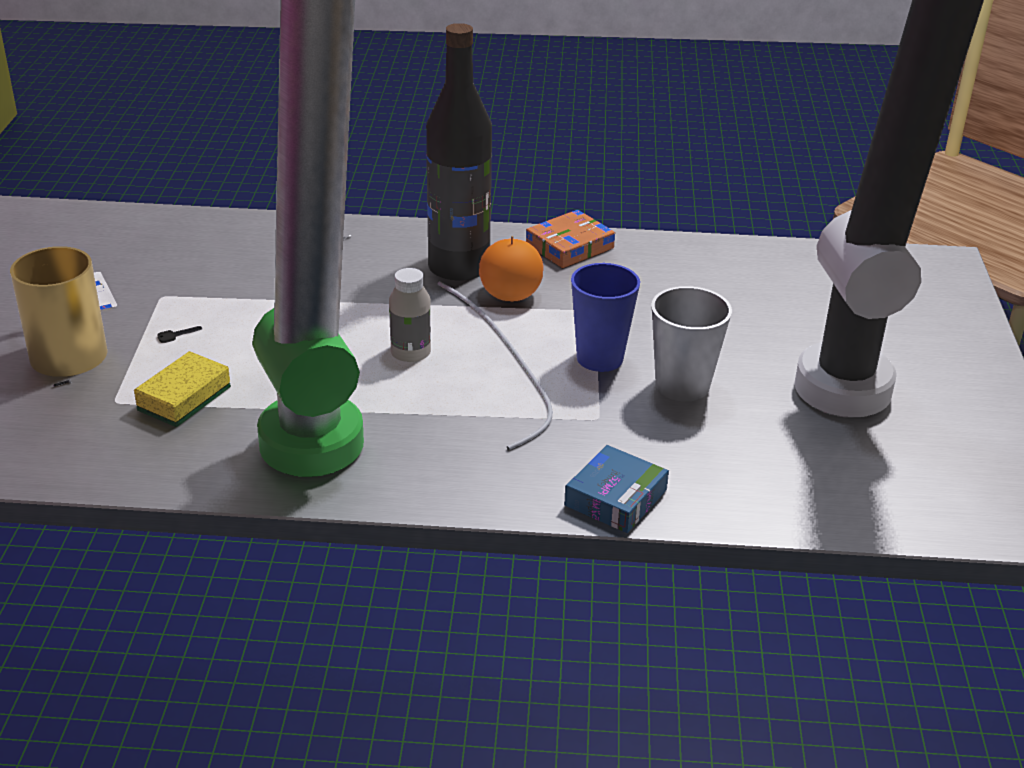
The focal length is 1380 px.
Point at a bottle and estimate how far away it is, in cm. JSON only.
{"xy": [410, 317], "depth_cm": 148.7}
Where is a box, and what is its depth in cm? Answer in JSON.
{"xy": [570, 238], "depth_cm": 170.6}
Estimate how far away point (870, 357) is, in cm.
143.7
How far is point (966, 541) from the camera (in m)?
1.300
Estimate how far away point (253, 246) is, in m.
1.719
